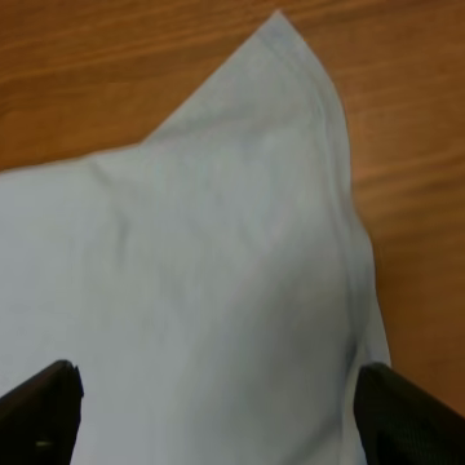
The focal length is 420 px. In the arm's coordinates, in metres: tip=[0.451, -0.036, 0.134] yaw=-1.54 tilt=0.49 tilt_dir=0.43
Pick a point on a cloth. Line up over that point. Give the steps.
Cloth: at (159, 260)
Where the gripper would land: (268, 299)
Error right in the picture ≈ -0.064 m
Error up in the picture ≈ 0.020 m
Picture right, in the arm's axes = (cos(yaw), sin(yaw)) = (cos(-1.54), sin(-1.54)) = (0.031, -1.000)
Picture up, in the arm's axes = (-sin(yaw), cos(yaw)) = (1.000, 0.031)
Move = error right × picture right + error up × picture up = -0.064 × (0.031, -1.000) + 0.020 × (1.000, 0.031) = (0.018, 0.065) m
Target = tip + move = (0.451, -0.036) + (0.018, 0.065) = (0.469, 0.029) m
Distance to move = √(0.018² + 0.065²) = 0.067 m
Lined up before the move (within 0.02 m)? 0.067 ≥ 0.02, so no
